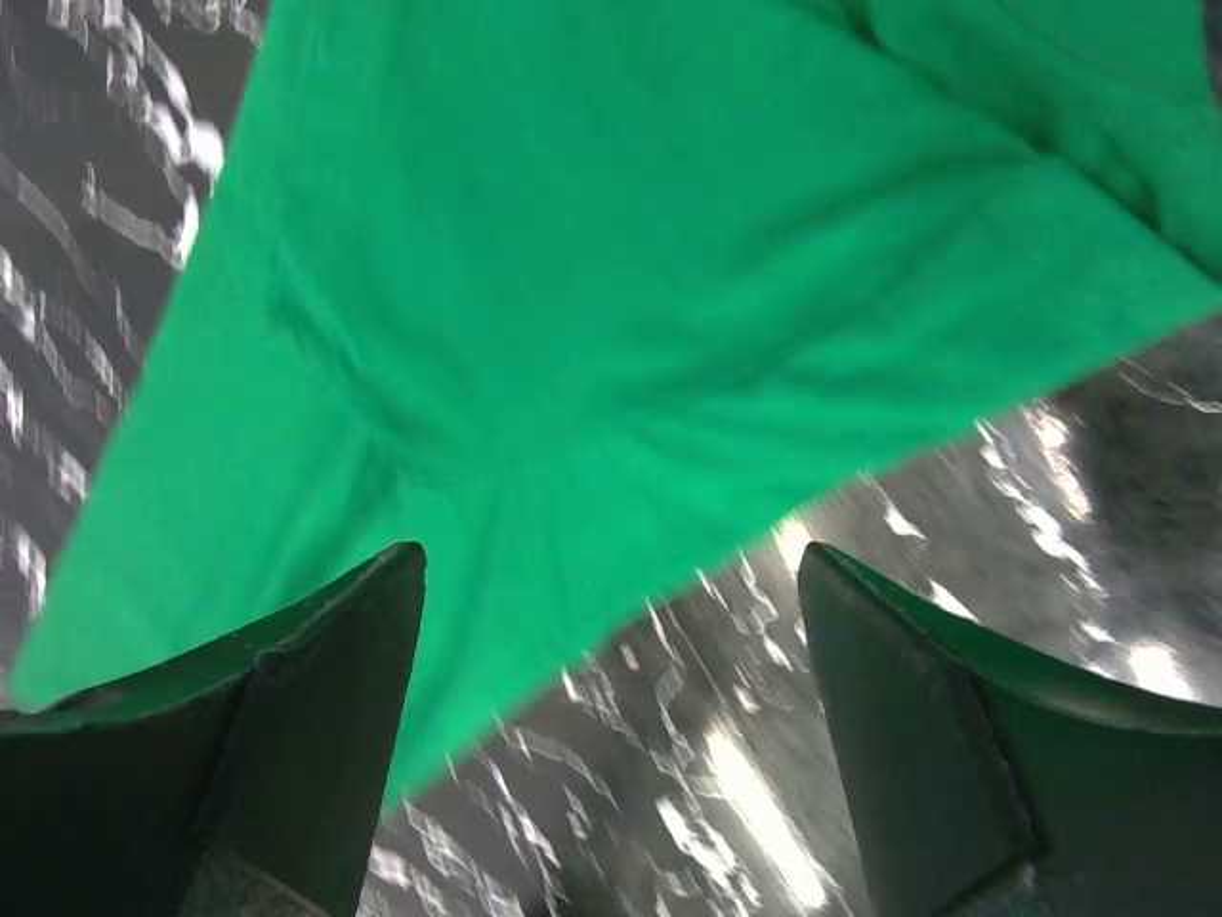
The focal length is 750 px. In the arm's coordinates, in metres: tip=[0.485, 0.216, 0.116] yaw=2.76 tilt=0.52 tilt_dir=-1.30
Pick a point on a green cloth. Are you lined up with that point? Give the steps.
Green cloth: at (558, 291)
Spot straight below the gripper: (711, 401)
Offset right in the image ≈ -0.050 m
Offset up in the image ≈ 0.030 m
Image right, in the arm's axes = (cos(yaw), sin(yaw)) = (cos(2.76), sin(2.76)) = (-0.928, 0.372)
Image up, in the arm's axes = (-sin(yaw), cos(yaw)) = (-0.372, -0.928)
Move = offset right * image right + offset up * image up = -0.050 * (-0.928, 0.372) + 0.030 * (-0.372, -0.928) = (0.035, -0.046) m
Target = tip + move = (0.485, 0.216) + (0.035, -0.046) = (0.520, 0.170) m
Length of the move = sqrt(0.035^2 + (-0.046)^2) = 0.058 m
Lined up (within 0.02 m)? 0.058 >= 0.02, so no
